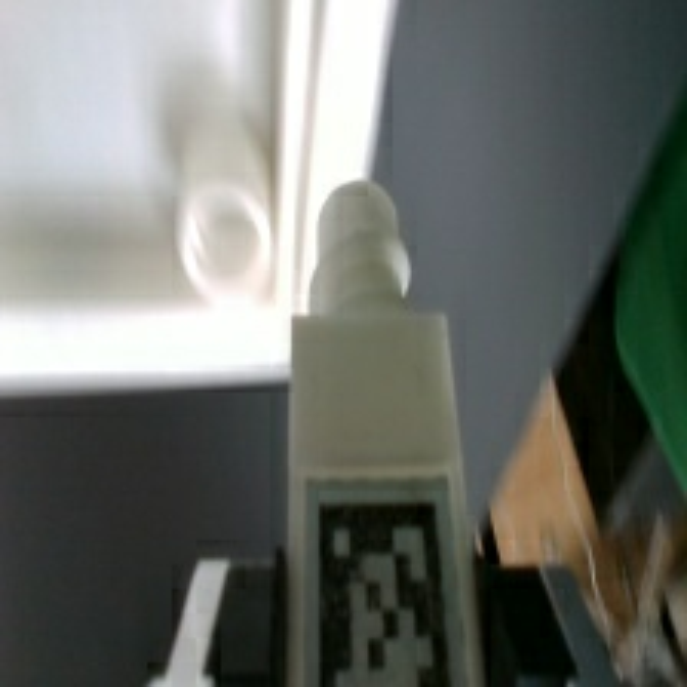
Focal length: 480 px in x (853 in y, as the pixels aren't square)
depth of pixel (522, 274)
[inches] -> 10.5 in
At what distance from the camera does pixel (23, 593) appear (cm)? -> 34.1 cm
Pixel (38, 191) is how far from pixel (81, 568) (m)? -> 0.202 m
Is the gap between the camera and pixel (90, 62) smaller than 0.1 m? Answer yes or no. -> no
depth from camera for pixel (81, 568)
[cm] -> 33.7 cm
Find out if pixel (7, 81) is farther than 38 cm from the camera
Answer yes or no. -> no
